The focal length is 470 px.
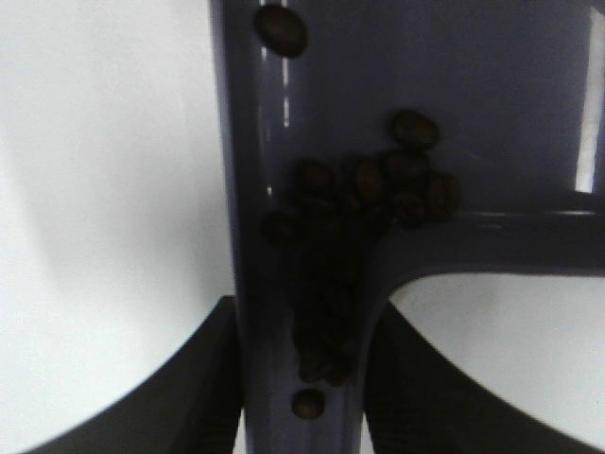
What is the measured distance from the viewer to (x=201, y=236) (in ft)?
0.44

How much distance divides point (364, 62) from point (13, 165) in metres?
0.10

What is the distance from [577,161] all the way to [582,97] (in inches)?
0.65

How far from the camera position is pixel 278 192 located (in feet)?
0.43

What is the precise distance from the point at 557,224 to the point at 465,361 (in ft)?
0.17

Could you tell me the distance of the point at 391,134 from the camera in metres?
0.12

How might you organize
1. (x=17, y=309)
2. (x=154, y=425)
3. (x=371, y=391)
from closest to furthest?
1. (x=154, y=425)
2. (x=371, y=391)
3. (x=17, y=309)

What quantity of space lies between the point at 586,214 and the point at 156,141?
0.384 feet

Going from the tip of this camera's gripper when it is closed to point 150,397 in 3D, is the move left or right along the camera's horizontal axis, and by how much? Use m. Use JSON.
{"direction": "left", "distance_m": 0.023}

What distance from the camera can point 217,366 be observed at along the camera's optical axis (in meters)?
0.09

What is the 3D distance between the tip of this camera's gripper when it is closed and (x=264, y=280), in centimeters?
2.0

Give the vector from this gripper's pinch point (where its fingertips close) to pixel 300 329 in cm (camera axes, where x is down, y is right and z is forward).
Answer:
(0.5, 0.0, 1.7)

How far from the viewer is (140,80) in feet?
0.38

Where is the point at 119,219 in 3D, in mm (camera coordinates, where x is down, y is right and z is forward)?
(4, -52, 134)

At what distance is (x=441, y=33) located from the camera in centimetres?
11.2

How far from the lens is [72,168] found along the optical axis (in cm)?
12.8

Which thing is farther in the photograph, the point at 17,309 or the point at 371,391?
the point at 17,309

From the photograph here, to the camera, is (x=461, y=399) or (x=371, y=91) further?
(x=371, y=91)

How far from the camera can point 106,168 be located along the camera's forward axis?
0.418 ft

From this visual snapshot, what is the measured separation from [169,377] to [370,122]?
0.255ft

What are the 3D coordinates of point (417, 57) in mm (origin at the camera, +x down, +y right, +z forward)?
(-37, 29, 115)

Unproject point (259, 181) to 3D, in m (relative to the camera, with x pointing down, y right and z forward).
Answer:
(-0.007, -0.011, 0.128)

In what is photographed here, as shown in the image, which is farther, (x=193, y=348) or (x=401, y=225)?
(x=401, y=225)

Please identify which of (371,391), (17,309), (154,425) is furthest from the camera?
(17,309)

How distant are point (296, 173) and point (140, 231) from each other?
0.05 metres

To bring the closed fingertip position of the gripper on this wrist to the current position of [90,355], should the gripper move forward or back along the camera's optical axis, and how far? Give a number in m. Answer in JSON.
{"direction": "forward", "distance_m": 0.038}

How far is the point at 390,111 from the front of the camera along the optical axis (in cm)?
12.1
